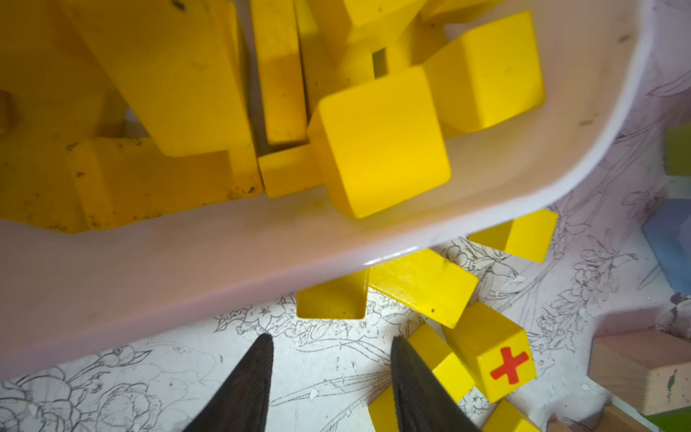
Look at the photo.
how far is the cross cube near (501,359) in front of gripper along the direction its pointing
0.014 m.

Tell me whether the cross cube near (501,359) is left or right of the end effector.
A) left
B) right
B

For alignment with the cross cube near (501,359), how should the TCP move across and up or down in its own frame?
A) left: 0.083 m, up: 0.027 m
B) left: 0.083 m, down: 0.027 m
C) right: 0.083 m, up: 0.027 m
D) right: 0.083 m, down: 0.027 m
D

